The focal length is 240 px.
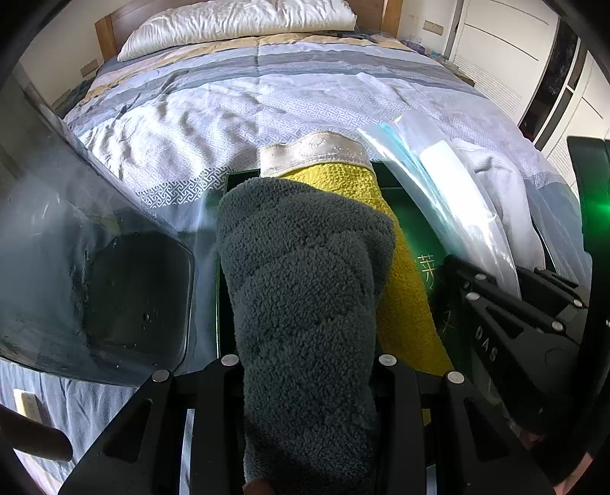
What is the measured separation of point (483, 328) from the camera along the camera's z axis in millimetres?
83

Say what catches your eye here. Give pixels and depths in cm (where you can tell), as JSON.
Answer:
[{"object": "dark translucent lid", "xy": [95, 266]}, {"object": "dark green box", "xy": [412, 228], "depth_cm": 18.0}, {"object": "rolled yellow towel", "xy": [343, 182], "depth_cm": 13.9}, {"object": "fluffy grey towel", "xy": [305, 274]}]

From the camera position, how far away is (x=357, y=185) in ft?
0.455

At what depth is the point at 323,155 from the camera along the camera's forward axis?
0.143 metres

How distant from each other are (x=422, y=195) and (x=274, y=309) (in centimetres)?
14.3

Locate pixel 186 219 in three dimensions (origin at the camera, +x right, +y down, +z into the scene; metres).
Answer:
(-0.106, -0.034, 0.187)

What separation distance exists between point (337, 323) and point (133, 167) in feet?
0.955

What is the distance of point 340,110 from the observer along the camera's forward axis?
26.2 cm

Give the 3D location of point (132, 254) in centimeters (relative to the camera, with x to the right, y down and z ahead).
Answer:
(-8.7, -0.2, 9.4)

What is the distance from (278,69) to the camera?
0.376 meters

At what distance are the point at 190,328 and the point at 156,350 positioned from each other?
3.7 centimetres

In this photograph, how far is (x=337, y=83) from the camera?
322 millimetres

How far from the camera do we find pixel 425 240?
175 millimetres

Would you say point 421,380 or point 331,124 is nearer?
point 421,380

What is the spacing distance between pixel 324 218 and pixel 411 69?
65.9 cm

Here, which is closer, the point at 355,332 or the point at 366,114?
the point at 355,332

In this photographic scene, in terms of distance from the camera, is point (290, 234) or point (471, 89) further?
point (471, 89)

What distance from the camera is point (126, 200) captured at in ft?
0.287
